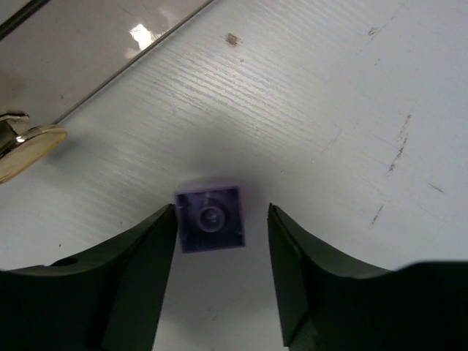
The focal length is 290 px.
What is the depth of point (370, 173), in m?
0.16
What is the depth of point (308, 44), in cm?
14.7
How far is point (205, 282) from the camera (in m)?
0.17
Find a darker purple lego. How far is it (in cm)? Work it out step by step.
Pixel: (208, 212)
Opposite edges: (178, 222), (241, 215)
Span in the image = √((241 - 178)² + (222 - 215)²) = 63 px
True span ≈ 3.2 cm
Depth = focal length × true span / span in the image = 290 × 3.2 / 63 = 14.7 cm
